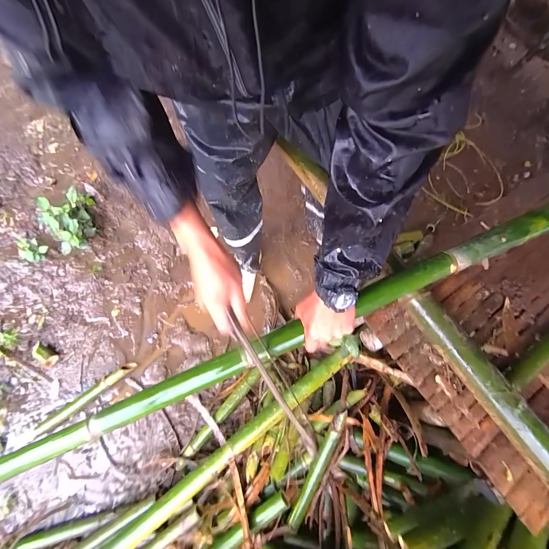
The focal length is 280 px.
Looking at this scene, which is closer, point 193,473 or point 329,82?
point 329,82

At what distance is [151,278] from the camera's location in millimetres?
1184

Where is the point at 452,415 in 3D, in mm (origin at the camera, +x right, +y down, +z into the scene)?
(341, 270, 535)

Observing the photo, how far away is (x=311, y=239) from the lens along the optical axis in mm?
1295

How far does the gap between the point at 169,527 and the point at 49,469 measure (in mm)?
465

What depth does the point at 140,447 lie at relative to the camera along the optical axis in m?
0.964

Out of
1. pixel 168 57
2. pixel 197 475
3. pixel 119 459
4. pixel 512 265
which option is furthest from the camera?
pixel 119 459

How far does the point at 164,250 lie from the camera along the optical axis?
1.222 m

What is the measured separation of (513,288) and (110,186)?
4.885ft

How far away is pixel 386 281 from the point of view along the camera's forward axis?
0.546 m

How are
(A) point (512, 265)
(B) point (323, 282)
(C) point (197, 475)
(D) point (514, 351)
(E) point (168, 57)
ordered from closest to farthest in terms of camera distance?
(E) point (168, 57) < (B) point (323, 282) < (D) point (514, 351) < (A) point (512, 265) < (C) point (197, 475)

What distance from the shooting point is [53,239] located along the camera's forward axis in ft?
3.782

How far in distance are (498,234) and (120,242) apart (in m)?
1.291

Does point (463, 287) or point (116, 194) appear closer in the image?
point (463, 287)

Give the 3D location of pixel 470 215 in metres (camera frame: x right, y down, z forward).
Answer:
(0.974, -0.294, 1.383)

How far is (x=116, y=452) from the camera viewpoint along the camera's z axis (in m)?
0.957

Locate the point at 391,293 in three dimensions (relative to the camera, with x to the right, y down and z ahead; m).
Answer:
(0.224, 0.036, 0.535)

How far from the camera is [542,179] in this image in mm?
1451

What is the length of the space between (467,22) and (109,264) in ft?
4.223

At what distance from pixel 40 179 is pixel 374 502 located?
5.620 feet

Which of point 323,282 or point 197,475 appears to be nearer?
point 323,282

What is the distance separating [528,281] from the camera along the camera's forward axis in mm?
669

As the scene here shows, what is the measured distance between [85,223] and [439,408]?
133.2 cm
